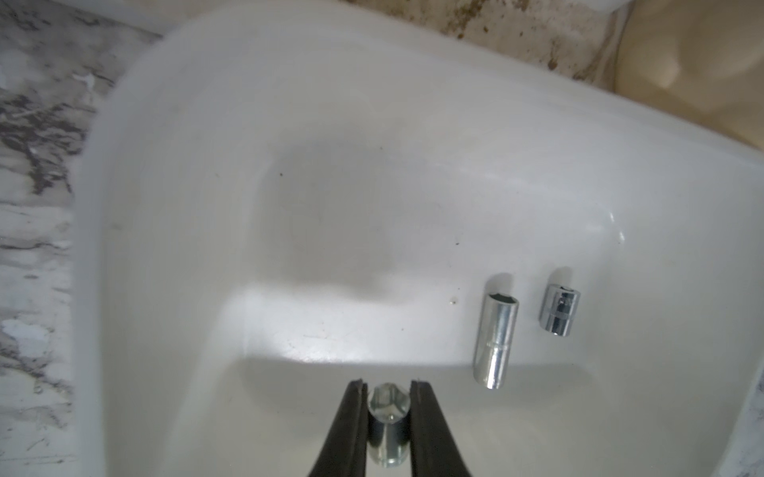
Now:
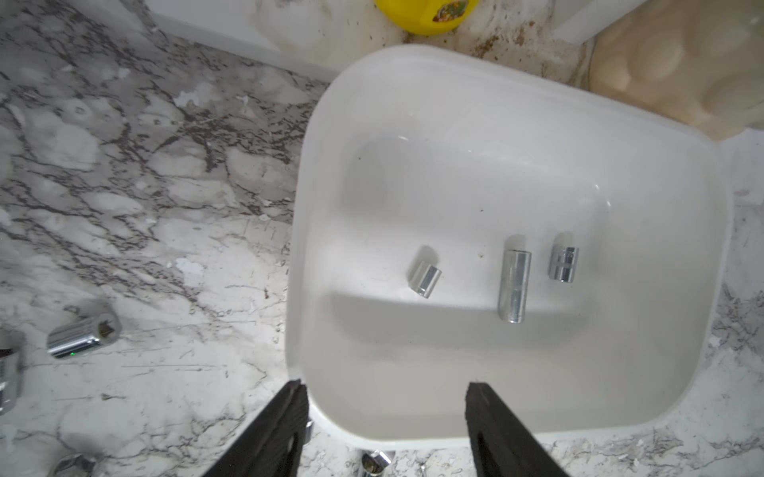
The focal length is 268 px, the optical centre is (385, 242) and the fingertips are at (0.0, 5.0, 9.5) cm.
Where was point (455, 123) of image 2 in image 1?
[417, 132]
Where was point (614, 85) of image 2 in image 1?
[655, 78]
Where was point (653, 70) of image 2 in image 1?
[719, 62]
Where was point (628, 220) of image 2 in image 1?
[644, 259]
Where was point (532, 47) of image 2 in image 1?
[539, 14]
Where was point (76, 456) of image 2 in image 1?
out of view
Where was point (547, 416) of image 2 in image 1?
out of view
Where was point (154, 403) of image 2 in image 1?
out of view
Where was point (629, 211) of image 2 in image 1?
[648, 248]
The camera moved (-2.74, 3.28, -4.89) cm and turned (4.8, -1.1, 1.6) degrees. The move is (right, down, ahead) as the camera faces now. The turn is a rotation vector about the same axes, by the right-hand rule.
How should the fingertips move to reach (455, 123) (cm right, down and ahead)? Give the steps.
Match in image 1: (417, 132)
Lens distortion: small
Without the rotation = (417, 132) rotated by (-4.8, 1.1, -1.6) degrees = (418, 156)
Parallax in x = 418 - 455 = -37 px
Pixels from centre = 418 - 385 = 33 px
Depth = (focal length * move right - pixels from centre * move ahead) / parallax = (268 * (-2.74) - 33 * (-4.89)) / (-37) = (-734.32 - (-161.37)) / (-37) = -572.95 / (-37) = 15.5 cm
Right of the camera: about 4.1 cm
Down from the camera: about -6.5 cm
From the fingertips = (right, down, depth) - fingertips = (4.1, -6.5, 15.5) - (0.0, 5.0, 9.5) = (4.1, -11.5, 6.0) cm
Between the fingers? no
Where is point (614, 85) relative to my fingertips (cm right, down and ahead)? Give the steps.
Match in image 1: (655, 78)
Lens distortion: small
Without the rotation = (655, 78) rotated by (-4.8, 1.1, -1.6) degrees = (648, 98)
Parallax in x = 648 - 614 = 34 px
Pixels from centre = 648 - 385 = 263 px
Depth = (focal length * move right - pixels from centre * move ahead) / parallax = (268 * (-2.74) - 263 * (-4.89)) / 34 = (-734.32 - (-1286.07)) / 34 = 551.75 / 34 = 16.2 cm
Right of the camera: about 13.9 cm
Down from the camera: about -9.0 cm
From the fingertips = (right, down, depth) - fingertips = (13.9, -9.0, 16.2) - (0.0, 5.0, 9.5) = (13.9, -14.0, 6.7) cm
Between the fingers? no
